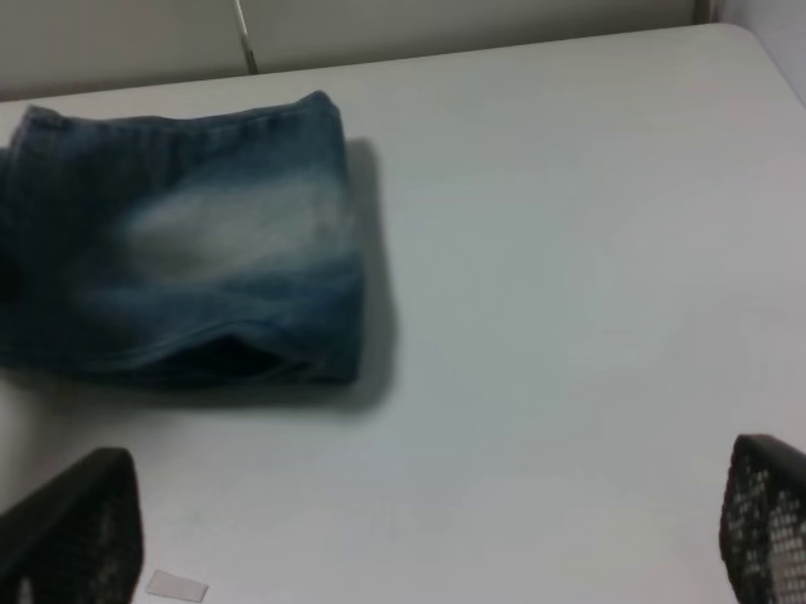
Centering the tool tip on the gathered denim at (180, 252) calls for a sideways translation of 15 cm to the left.
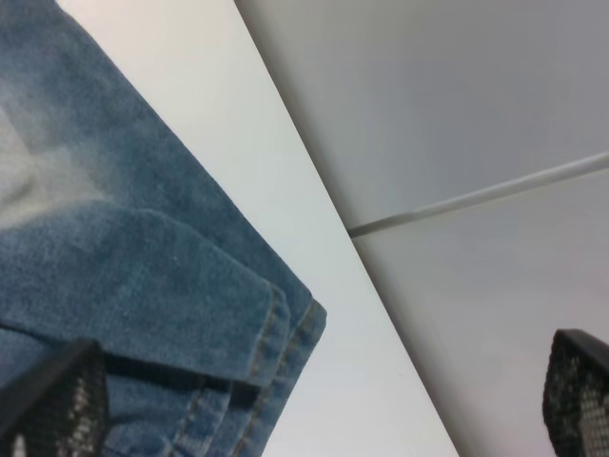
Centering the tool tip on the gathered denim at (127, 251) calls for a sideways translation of 8 cm to the left.
